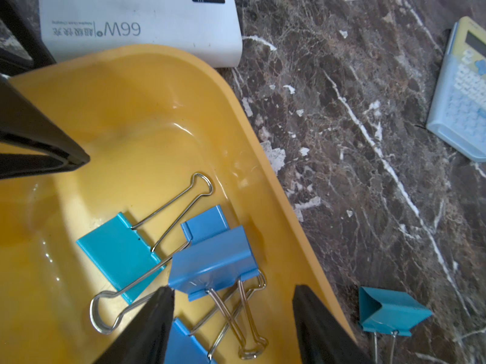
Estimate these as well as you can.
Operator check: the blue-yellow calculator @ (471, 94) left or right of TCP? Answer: right
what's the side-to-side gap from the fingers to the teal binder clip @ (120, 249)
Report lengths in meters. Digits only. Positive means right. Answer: -0.078
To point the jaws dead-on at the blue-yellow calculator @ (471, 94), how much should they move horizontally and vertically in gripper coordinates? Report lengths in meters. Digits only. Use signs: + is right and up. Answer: 0.278, 0.068
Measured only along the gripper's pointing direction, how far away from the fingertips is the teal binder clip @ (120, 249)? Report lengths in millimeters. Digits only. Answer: 45
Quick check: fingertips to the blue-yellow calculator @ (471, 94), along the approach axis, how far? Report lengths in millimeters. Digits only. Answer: 194
